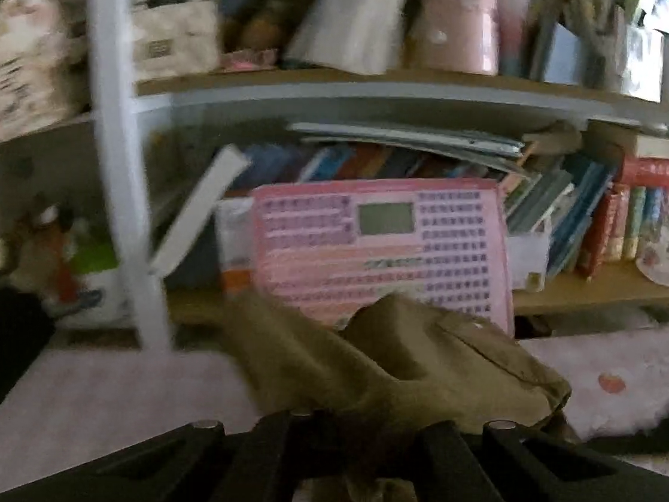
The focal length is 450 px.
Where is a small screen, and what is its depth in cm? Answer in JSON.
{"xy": [387, 218], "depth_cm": 51.9}
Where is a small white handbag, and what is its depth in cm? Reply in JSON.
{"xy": [172, 32], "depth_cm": 40.0}
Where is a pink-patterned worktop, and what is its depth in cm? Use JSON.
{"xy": [118, 398], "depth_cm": 44.1}
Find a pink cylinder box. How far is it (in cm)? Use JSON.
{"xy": [462, 2], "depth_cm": 39.5}
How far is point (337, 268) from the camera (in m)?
0.508
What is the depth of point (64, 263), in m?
0.506
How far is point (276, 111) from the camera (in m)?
0.662
